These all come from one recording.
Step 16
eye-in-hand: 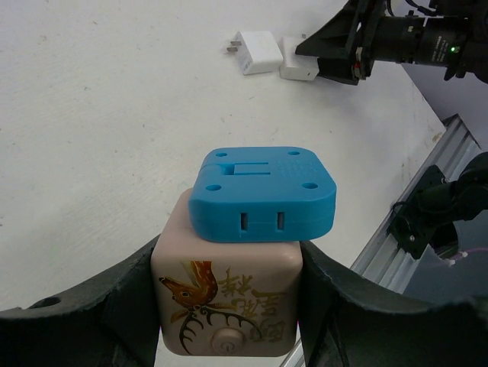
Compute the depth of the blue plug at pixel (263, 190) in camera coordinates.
10.7 centimeters
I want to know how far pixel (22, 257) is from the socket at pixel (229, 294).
24.0 centimeters
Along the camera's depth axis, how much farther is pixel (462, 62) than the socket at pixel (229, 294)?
24.1 centimeters
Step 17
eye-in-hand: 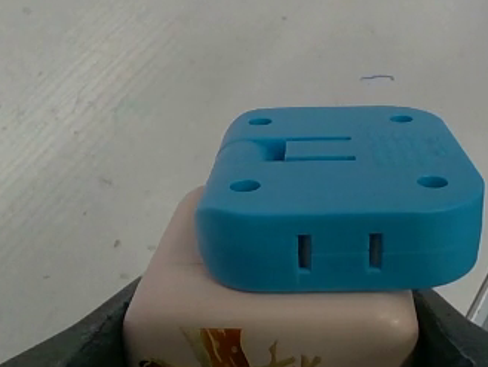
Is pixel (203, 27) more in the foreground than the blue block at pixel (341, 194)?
nope
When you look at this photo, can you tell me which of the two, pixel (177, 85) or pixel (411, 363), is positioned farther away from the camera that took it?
pixel (177, 85)
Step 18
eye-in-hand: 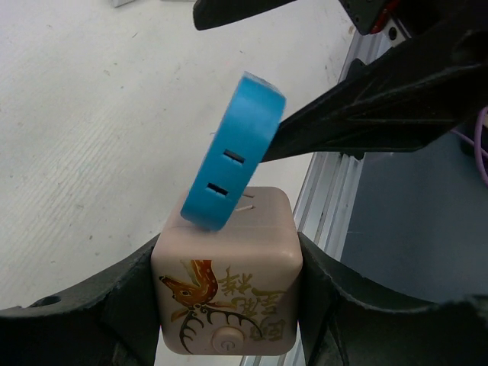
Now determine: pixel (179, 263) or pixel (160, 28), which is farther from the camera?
pixel (160, 28)
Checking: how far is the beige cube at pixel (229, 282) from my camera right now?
10.8 centimeters
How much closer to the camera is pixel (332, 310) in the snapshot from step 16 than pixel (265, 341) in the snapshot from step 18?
4.9 centimeters
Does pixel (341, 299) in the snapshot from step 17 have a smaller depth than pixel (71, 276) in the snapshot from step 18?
yep
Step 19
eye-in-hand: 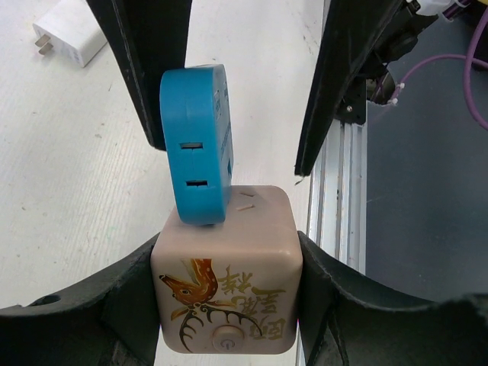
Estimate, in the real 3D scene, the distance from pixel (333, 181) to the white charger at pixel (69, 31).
36.4 centimeters
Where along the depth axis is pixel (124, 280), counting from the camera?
8.6 centimeters
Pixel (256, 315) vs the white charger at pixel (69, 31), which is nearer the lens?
pixel (256, 315)
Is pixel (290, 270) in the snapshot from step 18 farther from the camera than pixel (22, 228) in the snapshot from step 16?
nope
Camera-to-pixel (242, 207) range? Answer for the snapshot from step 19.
13.1 centimeters
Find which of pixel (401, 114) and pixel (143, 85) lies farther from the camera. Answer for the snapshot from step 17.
pixel (143, 85)
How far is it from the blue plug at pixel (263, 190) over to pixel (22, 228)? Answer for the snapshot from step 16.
26.1 centimeters
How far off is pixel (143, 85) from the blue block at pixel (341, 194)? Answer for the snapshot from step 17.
20.9 centimeters
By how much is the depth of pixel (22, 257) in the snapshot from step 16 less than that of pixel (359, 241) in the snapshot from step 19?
14.8 centimeters
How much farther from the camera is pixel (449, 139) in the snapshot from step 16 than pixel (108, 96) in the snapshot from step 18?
33.1 centimeters
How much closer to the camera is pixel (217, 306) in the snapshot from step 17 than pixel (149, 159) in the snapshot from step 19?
23.3 centimeters
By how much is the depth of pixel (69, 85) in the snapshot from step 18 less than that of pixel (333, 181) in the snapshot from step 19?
13.2 centimeters
